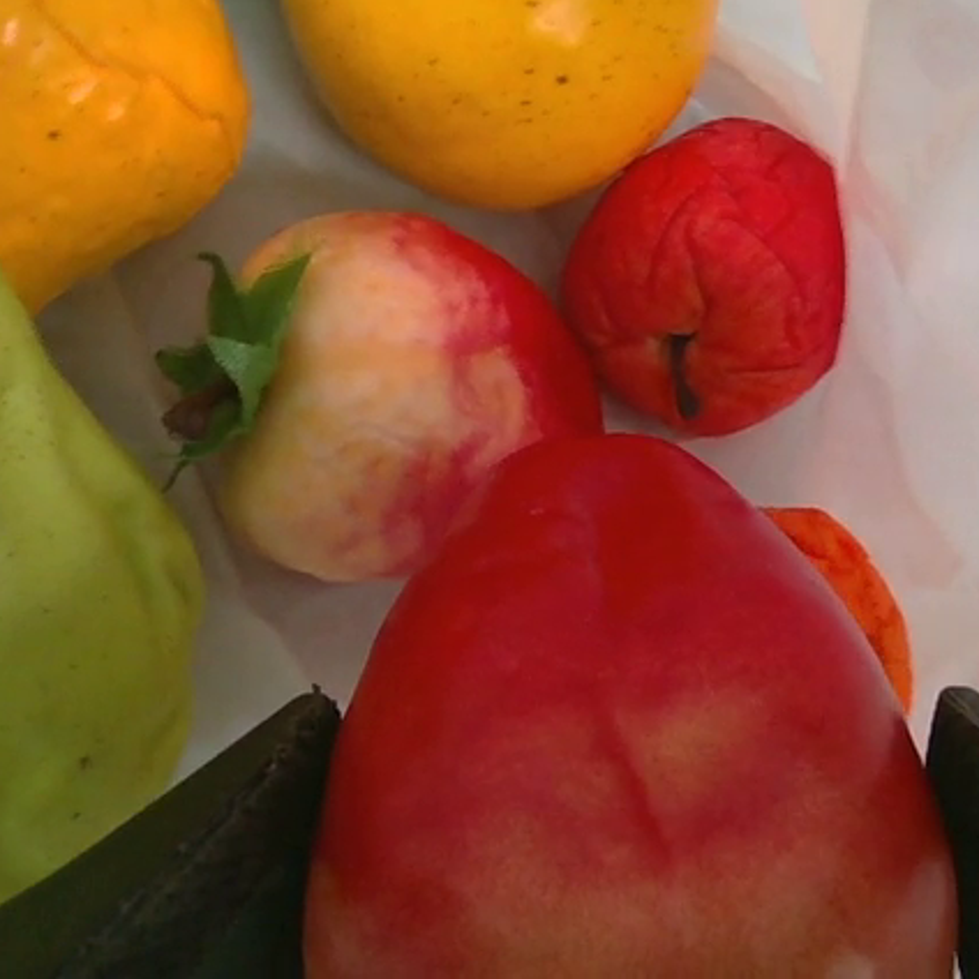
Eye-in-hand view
> The red fruit at x=705, y=273 doesn't move. Which direction in the frame, up or down, does the yellow fruit at x=504, y=31 have to travel to reach it?
A. up B. down
B
> Does the yellow fruit at x=504, y=31 have to be pushed rightward to align with the gripper, assuming the gripper remains in place?
A. No B. Yes
B
> So in this shot, is the red fruit at x=705, y=273 right or left of the yellow fruit at x=504, y=31?
A. left B. right
B
